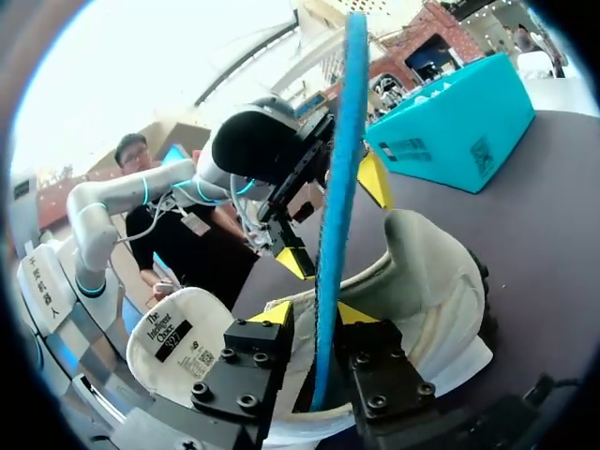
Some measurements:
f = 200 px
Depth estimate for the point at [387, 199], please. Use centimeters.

12.5 centimeters, roughly.

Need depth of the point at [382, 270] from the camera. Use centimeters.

The camera is 11.9 centimeters from the point at [382, 270].

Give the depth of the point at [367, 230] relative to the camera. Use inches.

I'd estimate 14.6 inches.

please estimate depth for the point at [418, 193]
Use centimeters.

32.7 centimeters or so.

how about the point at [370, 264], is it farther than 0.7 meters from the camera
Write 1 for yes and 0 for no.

0

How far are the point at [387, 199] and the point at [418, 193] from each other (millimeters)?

approx 253 millimeters

